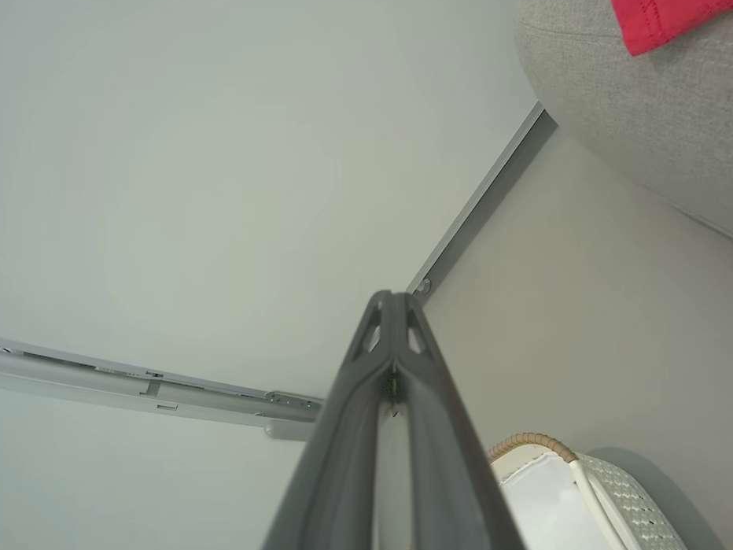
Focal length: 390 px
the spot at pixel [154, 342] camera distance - 796 mm
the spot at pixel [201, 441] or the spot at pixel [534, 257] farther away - the spot at pixel [201, 441]
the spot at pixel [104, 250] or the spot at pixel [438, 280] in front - the spot at pixel [104, 250]
